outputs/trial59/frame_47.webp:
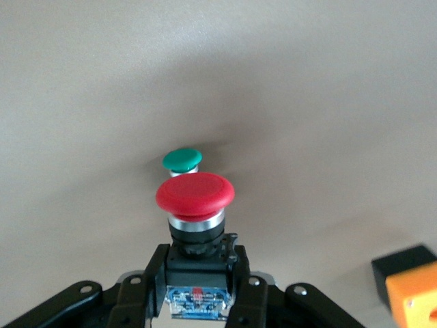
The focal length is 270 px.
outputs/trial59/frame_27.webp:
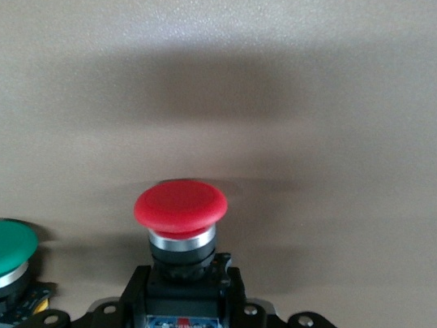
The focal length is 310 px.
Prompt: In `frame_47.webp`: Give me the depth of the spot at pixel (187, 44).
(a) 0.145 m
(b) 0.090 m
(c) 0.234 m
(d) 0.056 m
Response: (c) 0.234 m

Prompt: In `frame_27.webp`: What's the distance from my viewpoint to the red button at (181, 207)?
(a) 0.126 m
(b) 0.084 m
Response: (a) 0.126 m

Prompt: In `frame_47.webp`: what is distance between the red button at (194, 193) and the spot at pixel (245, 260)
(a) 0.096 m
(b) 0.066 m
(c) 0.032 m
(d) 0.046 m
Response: (d) 0.046 m

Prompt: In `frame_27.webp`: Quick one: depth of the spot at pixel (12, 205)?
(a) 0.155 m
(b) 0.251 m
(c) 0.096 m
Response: (a) 0.155 m

